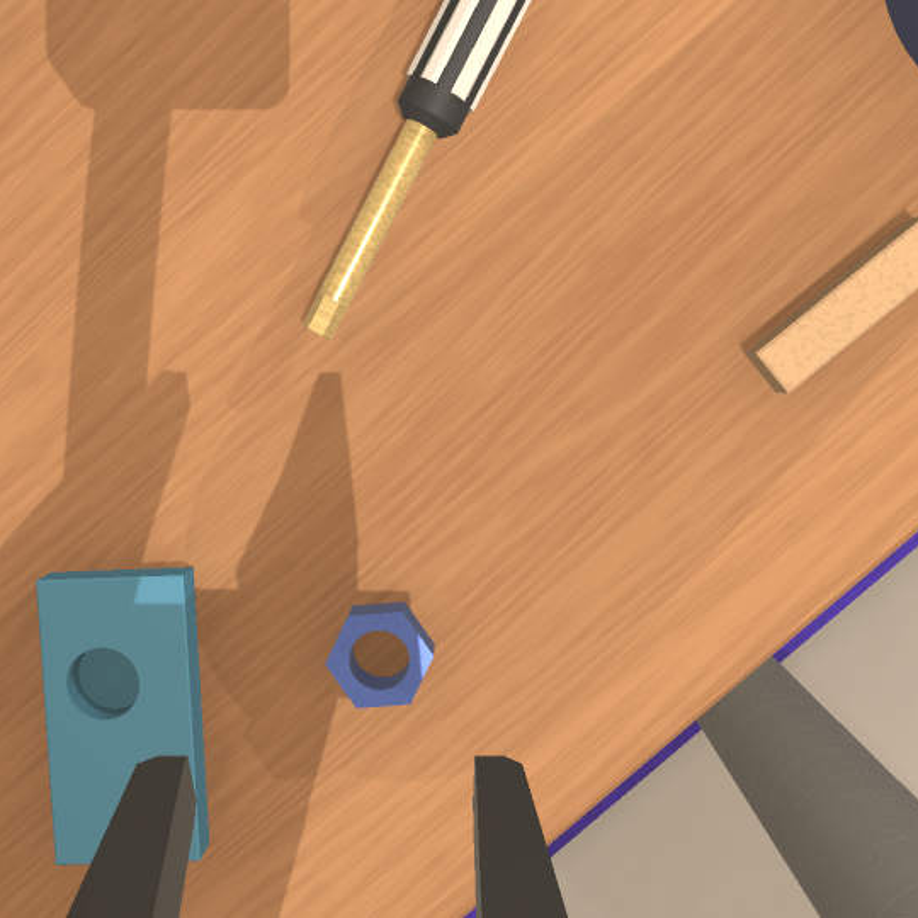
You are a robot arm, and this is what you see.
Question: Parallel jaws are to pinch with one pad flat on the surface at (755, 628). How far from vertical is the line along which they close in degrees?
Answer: 0

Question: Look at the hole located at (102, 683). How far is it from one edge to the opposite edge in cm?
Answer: 2

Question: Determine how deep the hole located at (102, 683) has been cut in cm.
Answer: 1

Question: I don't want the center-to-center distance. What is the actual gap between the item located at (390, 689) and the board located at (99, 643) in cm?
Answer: 4

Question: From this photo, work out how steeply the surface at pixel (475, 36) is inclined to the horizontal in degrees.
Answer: 7

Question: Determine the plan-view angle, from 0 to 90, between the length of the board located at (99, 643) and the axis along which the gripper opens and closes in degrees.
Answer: 88

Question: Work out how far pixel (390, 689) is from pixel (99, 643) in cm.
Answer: 8

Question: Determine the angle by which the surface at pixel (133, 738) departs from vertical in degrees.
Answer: 90

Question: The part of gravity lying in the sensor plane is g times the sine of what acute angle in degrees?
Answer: 5

